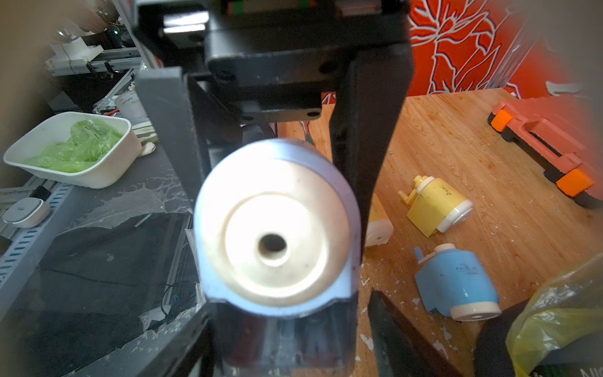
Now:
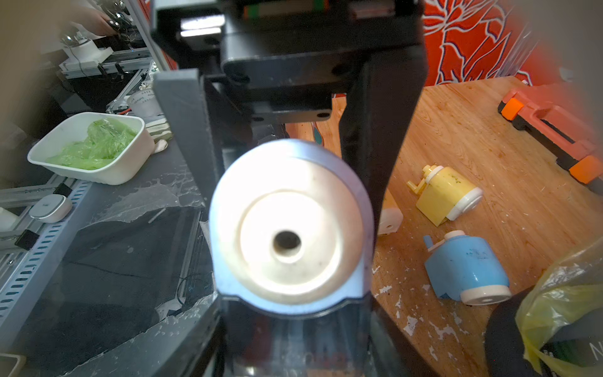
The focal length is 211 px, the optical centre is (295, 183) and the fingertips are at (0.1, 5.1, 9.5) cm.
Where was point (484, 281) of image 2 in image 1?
[474, 297]
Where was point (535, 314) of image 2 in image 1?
[526, 336]
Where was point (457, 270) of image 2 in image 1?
[447, 286]
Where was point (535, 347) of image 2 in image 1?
[524, 371]
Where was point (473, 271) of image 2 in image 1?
[463, 287]
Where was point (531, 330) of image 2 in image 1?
[521, 355]
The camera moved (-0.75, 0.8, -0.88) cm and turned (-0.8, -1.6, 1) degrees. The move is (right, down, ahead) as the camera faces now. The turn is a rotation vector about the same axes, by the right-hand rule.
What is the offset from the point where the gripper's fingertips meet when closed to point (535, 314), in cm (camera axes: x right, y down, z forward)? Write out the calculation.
In image 1: (526, 336)
Lens distortion: small
With the camera's turn undone = (526, 336) rotated by (0.8, 1.6, -1) degrees = (540, 332)
Parallax in y = 332 − 314 = 18 px
Pixels from centre = 332 − 183 = 149 px
Depth = (focal length × move down − pixels from centre × move ahead) ÷ parallax = (211 × 0.8 − 149 × (-0.88)) ÷ 18 = (168.8 − (-131.12)) ÷ 18 = 299.92 ÷ 18 = 16.7 cm
Right of the camera ≈ 19.1 cm
Down from the camera ≈ 9.6 cm
From the fingertips = (right, down, depth) − fingertips = (19.1, 9.6, 16.7) − (0.1, 5.1, 9.5) = (19.0, 4.5, 7.2) cm
Would closing now pinch that exact spot? no
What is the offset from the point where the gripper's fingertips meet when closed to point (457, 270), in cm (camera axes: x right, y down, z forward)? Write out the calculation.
In image 1: (447, 286)
Lens distortion: small, but non-square pixels can throw off triangulation
Estimated depth ≈ 26.0 cm
Right of the camera ≈ 20.1 cm
Down from the camera ≈ 10.0 cm
From the fingertips = (right, down, depth) − fingertips = (20.1, 10.0, 26.0) − (0.1, 5.1, 9.5) = (20.0, 4.9, 16.5) cm
Would closing now pinch that exact spot? no
